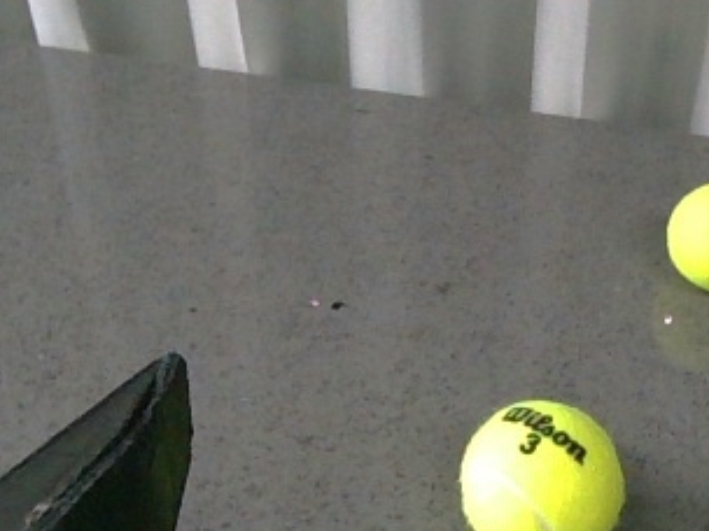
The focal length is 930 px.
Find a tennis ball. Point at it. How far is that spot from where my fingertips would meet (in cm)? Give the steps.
Where the fingertips would meet: at (559, 393), depth ~ 10.2 cm
Tennis ball: at (544, 485), depth ~ 36.1 cm
Ahead = object depth - fingertip depth = 36.1 - 10.2 = 25.9 cm
Right of the fingertips ~ 1.7 cm
Down from the fingertips ~ 9.0 cm
Distance = sqrt(ahead**2 + right**2 + down**2) = sqrt(25.9**2 + 1.7**2 + 9.0**2) = 27.5 cm
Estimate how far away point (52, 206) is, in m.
0.612
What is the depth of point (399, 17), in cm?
74.0
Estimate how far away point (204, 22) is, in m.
0.789
